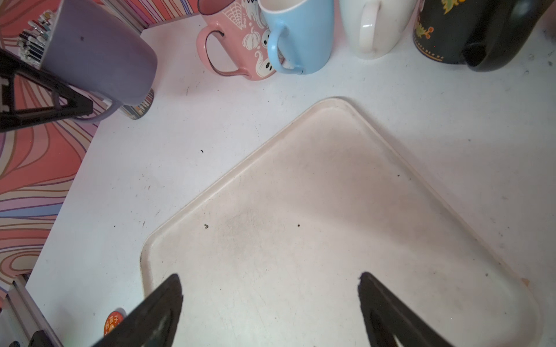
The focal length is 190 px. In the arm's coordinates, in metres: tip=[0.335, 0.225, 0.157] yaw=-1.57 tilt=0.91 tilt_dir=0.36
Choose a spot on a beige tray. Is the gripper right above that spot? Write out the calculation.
Beige tray: at (301, 195)
Where the gripper would land: (316, 266)
Offset right in the image ≈ -0.012 m
Offset up in the image ≈ 0.076 m
Image right, in the arm's axes = (cos(yaw), sin(yaw)) = (cos(-1.57), sin(-1.57)) = (0.001, -1.000)
Image up, in the arm's axes = (-sin(yaw), cos(yaw)) = (1.000, 0.001)
Move = offset right × image right + offset up × image up = -0.012 × (0.001, -1.000) + 0.076 × (1.000, 0.001) = (0.076, 0.012) m
Goal = tip + move = (0.335, 0.225) + (0.076, 0.012) = (0.411, 0.237) m
Distance to move = √(0.076² + 0.012²) = 0.077 m
Lined up (within 0.02 m)? 0.077 ≥ 0.02, so no
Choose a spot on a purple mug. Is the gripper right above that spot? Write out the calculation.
Purple mug: at (99, 57)
Where the gripper would land: (316, 266)
Offset right in the image ≈ -0.177 m
Offset up in the image ≈ 0.194 m
Image right, in the arm's axes = (cos(yaw), sin(yaw)) = (cos(-1.57), sin(-1.57)) = (0.001, -1.000)
Image up, in the arm's axes = (-sin(yaw), cos(yaw)) = (1.000, 0.001)
Move = offset right × image right + offset up × image up = -0.177 × (0.001, -1.000) + 0.194 × (1.000, 0.001) = (0.194, 0.177) m
Goal = tip + move = (0.335, 0.225) + (0.194, 0.177) = (0.529, 0.402) m
Distance to move = √(0.194² + 0.177²) = 0.263 m
Lined up (within 0.02 m)? 0.263 ≥ 0.02, so no
